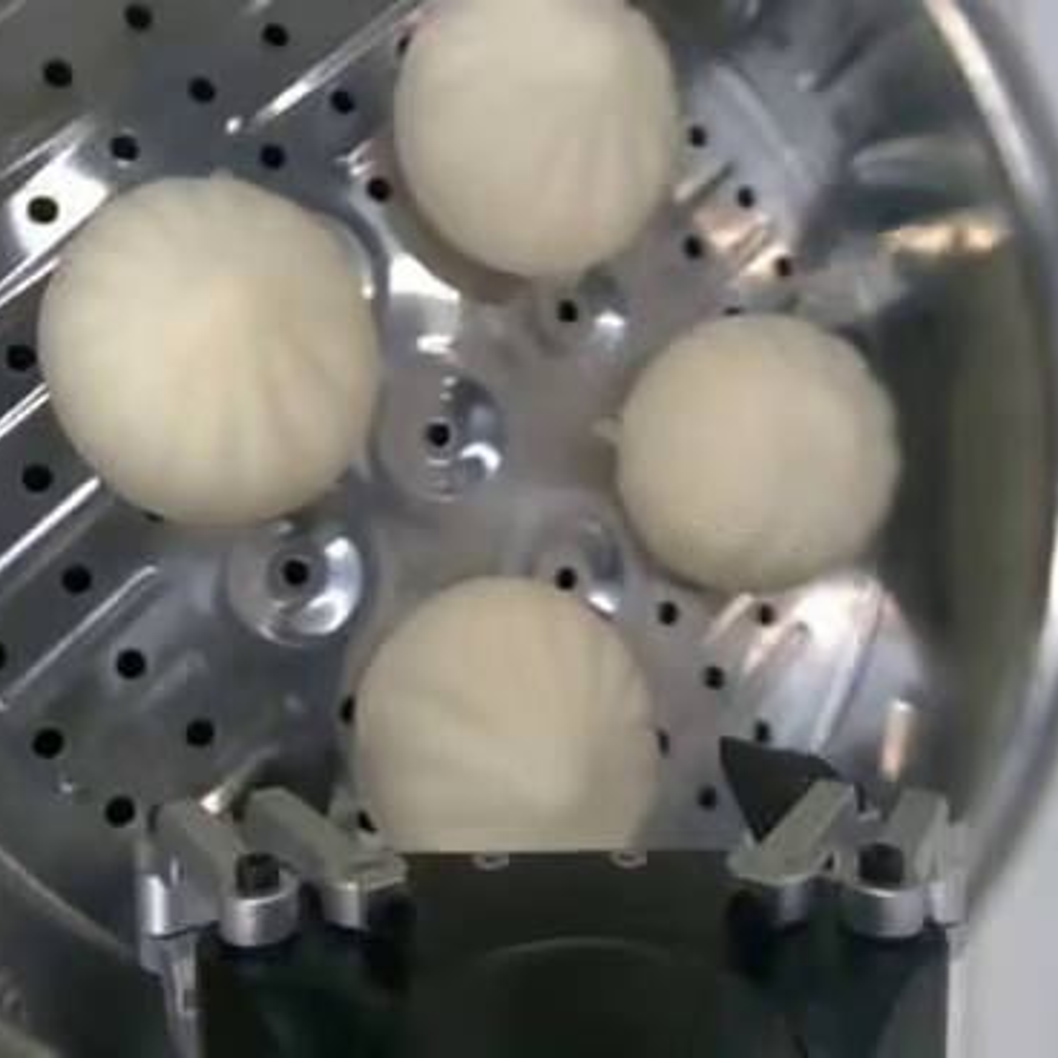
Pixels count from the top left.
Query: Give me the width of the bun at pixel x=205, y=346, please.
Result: Approx. 0.067 meters
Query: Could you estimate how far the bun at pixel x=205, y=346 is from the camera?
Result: Approx. 0.183 meters
